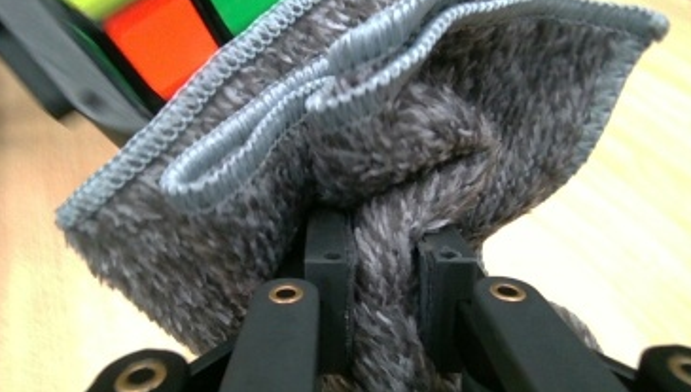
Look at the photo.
The bunched grey cloth at (390, 131) is how far from the camera? Use millimeters. Answer in a sentence. Its depth is about 78mm.
Along the viewing direction, how far away is the surface at (515, 71)? Use millimeters. Answer in a sentence. The camera is 85mm from the surface at (515, 71).
Tell me how far into the scene the surface at (580, 300) sits, measured from the camera. Use millimeters. Tell me briefly. Approximately 190mm.
what is distance of the surface at (602, 8) to the camera
Use millimeters. Tell me briefly. Depth: 76mm.
Depth reading at the surface at (61, 129)? Use millimeters. Answer in a sentence. The surface at (61, 129) sits about 244mm away.
What's the spatial distance between the surface at (555, 156) and the bunched grey cloth at (390, 131)? Use millimeters. Answer in a sentence. I'd say 39mm.
Depth reading at the surface at (258, 169)? Use millimeters. Answer in a sentence. It's 78mm away.
